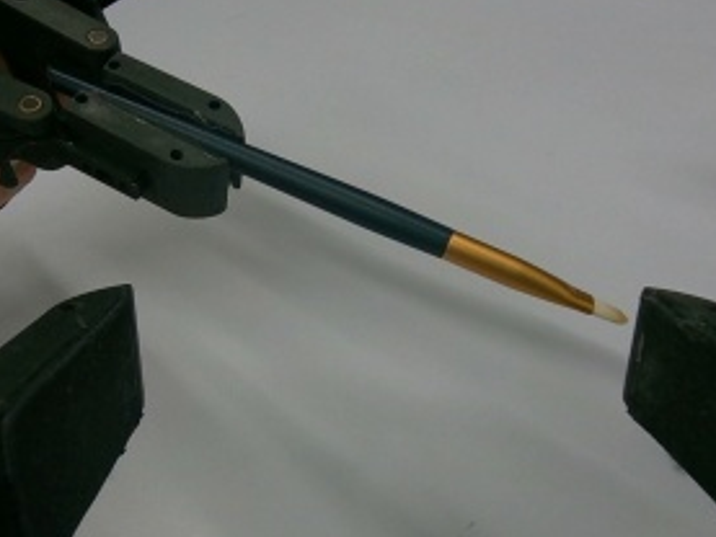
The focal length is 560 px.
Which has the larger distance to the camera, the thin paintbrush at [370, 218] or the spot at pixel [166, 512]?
The spot at pixel [166, 512]
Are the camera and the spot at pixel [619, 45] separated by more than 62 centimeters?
No
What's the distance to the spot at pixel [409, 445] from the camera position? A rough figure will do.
About 16 centimeters
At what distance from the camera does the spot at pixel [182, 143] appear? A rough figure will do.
About 13 centimeters
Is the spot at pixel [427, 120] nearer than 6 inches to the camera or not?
No
